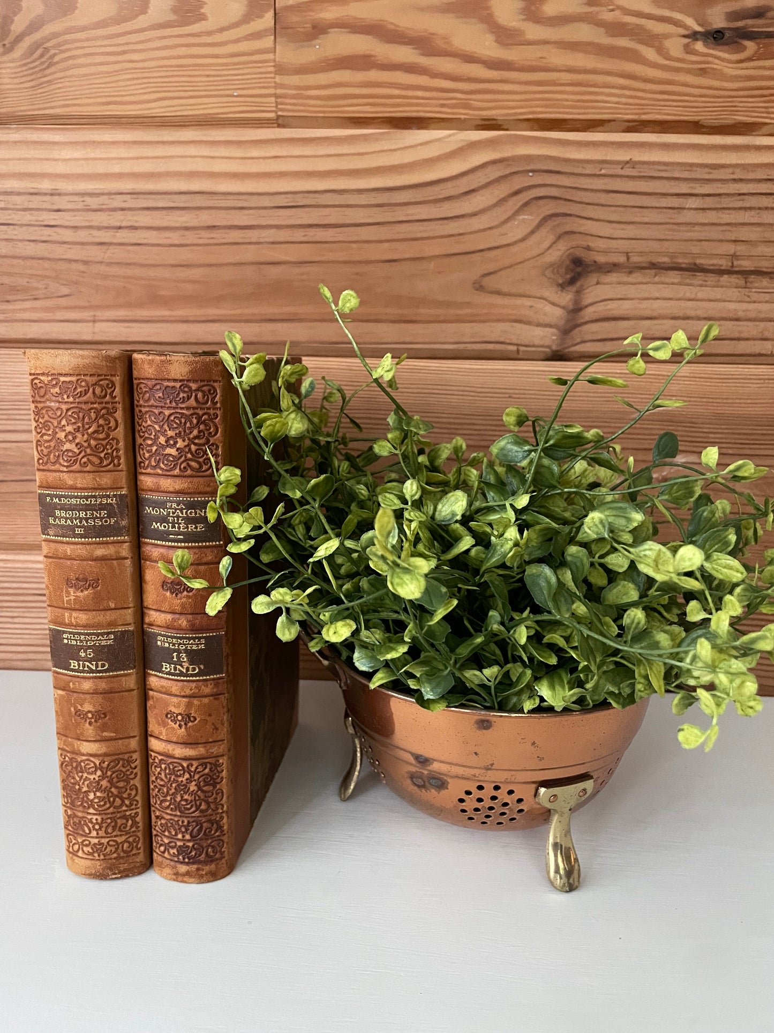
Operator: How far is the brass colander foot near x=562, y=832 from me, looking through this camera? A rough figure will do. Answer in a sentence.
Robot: From the lens, the brass colander foot near x=562, y=832 is about 36 cm away.
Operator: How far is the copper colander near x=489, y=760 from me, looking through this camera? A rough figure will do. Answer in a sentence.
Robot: From the lens, the copper colander near x=489, y=760 is about 34 cm away.
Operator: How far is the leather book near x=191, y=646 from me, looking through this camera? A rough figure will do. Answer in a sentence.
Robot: From the lens, the leather book near x=191, y=646 is about 35 cm away.
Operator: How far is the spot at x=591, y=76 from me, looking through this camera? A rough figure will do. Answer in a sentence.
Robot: From the lens, the spot at x=591, y=76 is about 46 cm away.
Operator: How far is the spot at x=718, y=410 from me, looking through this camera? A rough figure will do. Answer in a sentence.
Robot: From the lens, the spot at x=718, y=410 is about 50 cm away.
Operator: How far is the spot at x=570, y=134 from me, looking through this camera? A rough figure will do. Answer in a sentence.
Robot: From the lens, the spot at x=570, y=134 is about 47 cm away.
